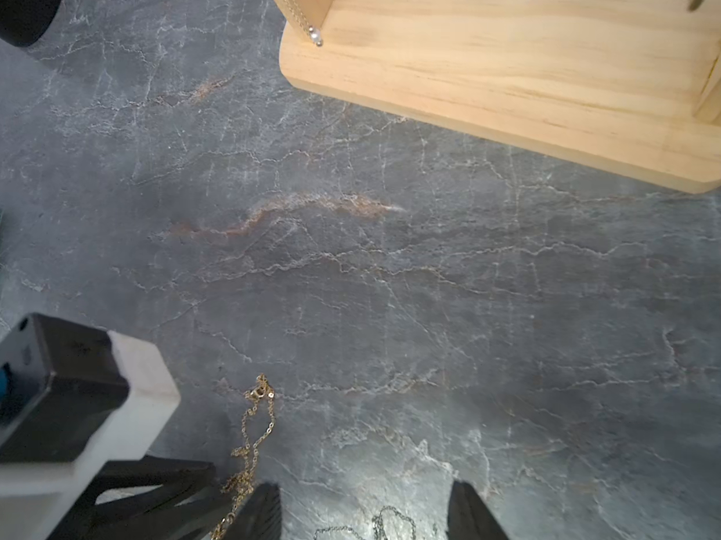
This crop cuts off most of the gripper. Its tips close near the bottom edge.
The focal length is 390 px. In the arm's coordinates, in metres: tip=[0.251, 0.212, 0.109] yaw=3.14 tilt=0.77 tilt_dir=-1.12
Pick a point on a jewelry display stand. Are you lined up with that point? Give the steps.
Jewelry display stand: at (633, 65)
Where the gripper would land if lowered vertically: (442, 445)
Error right in the image ~ 0.091 m
Error up in the image ~ 0.155 m
Image right, in the arm's axes = (cos(yaw), sin(yaw)) = (cos(3.14), sin(3.14)) = (-1.000, 0.002)
Image up, in the arm's axes = (-sin(yaw), cos(yaw)) = (-0.002, -1.000)
Move = error right * image right + error up * image up = 0.091 * (-1.000, 0.002) + 0.155 * (-0.002, -1.000) = (-0.091, -0.155) m
Target = tip + move = (0.251, 0.212) + (-0.091, -0.155) = (0.160, 0.057) m
Distance to move = sqrt((-0.091)**2 + (-0.155)**2) = 0.180 m
Lined up (within 0.02 m)? 0.180 >= 0.02, so no
